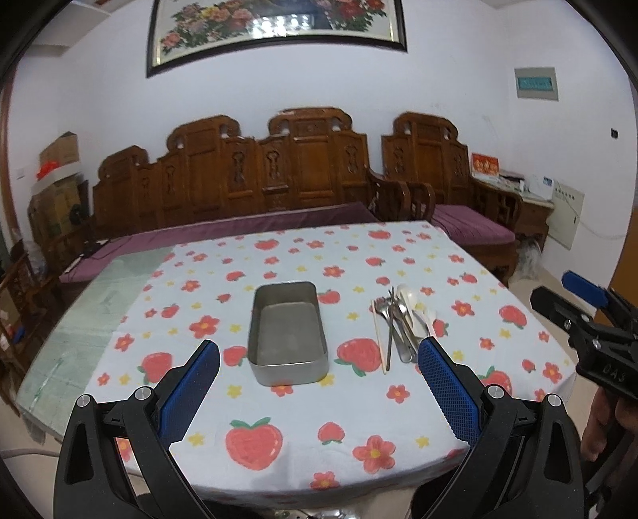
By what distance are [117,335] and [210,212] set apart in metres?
1.15

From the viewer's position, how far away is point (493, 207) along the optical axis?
50.08 inches

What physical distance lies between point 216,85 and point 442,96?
1.56 meters

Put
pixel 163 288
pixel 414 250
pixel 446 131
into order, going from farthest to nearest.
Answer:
pixel 446 131
pixel 414 250
pixel 163 288

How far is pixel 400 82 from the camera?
1231 millimetres

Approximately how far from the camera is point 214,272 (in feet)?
2.17

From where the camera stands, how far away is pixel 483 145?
55.35 inches

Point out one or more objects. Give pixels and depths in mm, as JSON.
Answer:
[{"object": "strawberry-print tablecloth", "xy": [278, 418], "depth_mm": 303}, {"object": "empty grey metal tin", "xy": [287, 333], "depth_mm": 452}]

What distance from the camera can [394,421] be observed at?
288 mm

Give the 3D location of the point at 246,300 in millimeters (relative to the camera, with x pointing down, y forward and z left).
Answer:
(67, 547, 167)

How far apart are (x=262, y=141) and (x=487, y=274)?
1392 millimetres

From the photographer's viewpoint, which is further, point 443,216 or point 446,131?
point 446,131

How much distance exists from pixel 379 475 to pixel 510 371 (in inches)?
11.82

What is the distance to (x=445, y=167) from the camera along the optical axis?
1463mm

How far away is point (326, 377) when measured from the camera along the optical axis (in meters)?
0.37

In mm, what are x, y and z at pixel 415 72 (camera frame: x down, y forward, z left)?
(-1385, 1183, -672)

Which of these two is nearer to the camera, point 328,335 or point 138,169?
point 328,335

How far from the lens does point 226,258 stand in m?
0.73
